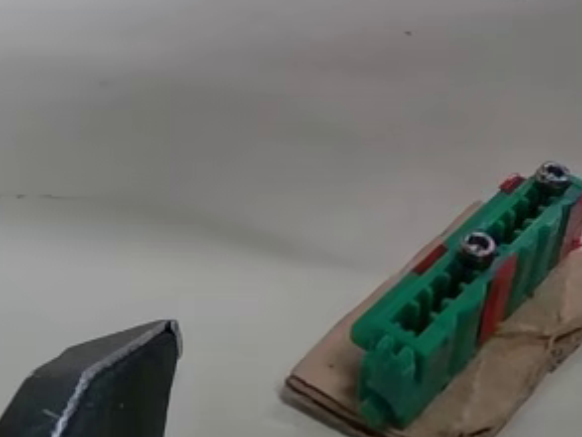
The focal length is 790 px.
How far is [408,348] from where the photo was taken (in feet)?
0.303

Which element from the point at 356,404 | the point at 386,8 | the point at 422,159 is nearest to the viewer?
the point at 356,404

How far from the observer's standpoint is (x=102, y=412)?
79mm

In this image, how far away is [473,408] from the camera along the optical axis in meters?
0.100

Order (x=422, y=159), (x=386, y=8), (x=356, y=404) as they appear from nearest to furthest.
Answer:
(x=356, y=404)
(x=422, y=159)
(x=386, y=8)

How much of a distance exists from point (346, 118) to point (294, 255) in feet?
0.132

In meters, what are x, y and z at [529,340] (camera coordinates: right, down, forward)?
(0.034, 0.017, 0.109)

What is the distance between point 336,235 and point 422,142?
31 mm

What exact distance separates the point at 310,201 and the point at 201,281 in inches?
1.00

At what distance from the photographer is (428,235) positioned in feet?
0.425

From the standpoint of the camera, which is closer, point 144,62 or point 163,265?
point 163,265

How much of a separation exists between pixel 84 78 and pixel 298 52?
4.5cm

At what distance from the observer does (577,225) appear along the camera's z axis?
0.118 m

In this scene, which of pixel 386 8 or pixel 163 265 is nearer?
pixel 163 265

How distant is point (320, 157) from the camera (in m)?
0.147

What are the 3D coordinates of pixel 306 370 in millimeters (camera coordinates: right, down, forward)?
(2, 21, 106)

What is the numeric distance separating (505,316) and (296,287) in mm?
33

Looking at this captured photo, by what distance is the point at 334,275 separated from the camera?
0.124m

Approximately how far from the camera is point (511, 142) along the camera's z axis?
0.489 feet

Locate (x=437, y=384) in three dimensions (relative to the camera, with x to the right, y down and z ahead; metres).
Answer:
(0.019, 0.021, 0.099)

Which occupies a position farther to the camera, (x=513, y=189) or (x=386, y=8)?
(x=386, y=8)

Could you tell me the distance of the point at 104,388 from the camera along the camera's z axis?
80 millimetres
